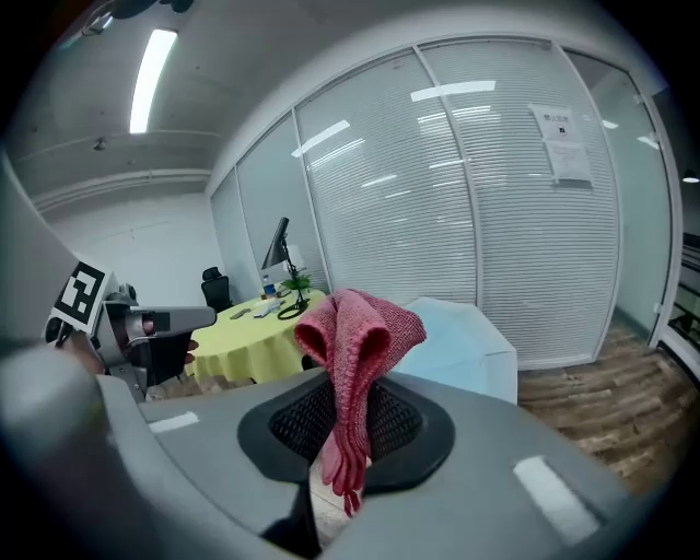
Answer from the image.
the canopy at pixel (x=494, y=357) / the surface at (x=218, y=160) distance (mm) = Not in frame
dist the surface at (x=311, y=155) to the surface at (x=248, y=245) (mm) = 1440
cloth position in the image = (x=356, y=327)
